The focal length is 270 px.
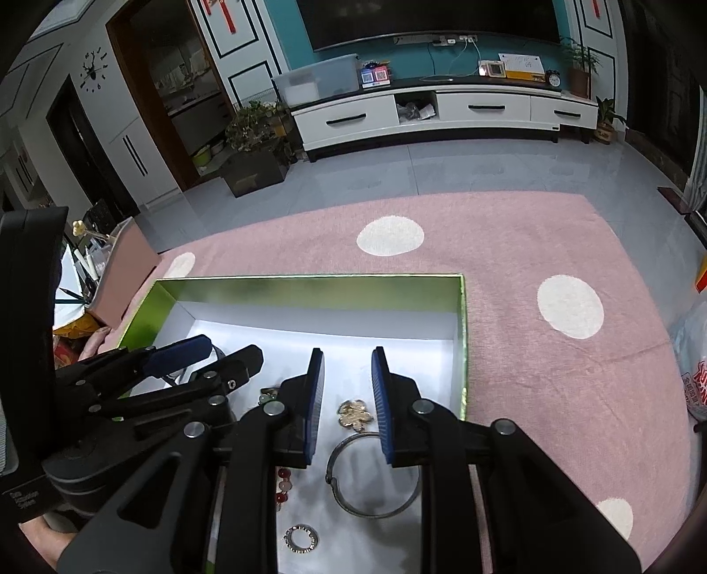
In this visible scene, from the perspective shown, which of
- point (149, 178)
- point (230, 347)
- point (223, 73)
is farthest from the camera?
point (149, 178)

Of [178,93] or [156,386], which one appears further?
[178,93]

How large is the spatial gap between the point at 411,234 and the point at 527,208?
0.151 metres

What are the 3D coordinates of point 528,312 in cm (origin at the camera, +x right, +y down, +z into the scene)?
(14.6, 2.1, 18.7)

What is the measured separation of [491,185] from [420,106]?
71.3 cm

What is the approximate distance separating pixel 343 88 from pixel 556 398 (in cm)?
164.8

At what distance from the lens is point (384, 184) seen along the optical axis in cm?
123.9

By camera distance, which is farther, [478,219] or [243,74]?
[243,74]

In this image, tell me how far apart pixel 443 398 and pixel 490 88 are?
1.659m

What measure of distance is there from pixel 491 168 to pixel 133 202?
345.1 cm

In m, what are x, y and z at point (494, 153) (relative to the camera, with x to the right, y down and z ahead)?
(0.812, -0.751, 1.241)

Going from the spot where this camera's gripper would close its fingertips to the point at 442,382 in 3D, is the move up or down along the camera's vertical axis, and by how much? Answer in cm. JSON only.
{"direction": "down", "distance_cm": 3.0}

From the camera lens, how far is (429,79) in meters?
1.222

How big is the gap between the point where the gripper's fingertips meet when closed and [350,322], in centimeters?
7.0

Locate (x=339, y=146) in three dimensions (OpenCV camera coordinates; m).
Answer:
(-0.067, -0.877, 1.540)

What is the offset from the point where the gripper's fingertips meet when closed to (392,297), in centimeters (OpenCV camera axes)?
(2.5, -3.0, 3.6)

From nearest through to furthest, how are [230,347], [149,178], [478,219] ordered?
[230,347] → [478,219] → [149,178]

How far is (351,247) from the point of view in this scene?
29.1cm

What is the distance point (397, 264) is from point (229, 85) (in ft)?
6.680

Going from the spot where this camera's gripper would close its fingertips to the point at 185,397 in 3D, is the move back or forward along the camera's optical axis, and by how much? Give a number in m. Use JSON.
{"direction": "back", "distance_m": 0.037}

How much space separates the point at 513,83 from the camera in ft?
3.373

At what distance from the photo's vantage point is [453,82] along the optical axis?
1105 millimetres

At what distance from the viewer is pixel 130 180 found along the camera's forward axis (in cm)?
204.6

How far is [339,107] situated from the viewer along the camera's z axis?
130.6 cm

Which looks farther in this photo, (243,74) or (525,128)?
(243,74)

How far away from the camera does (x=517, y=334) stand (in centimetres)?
18.0

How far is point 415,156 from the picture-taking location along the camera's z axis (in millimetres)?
1367
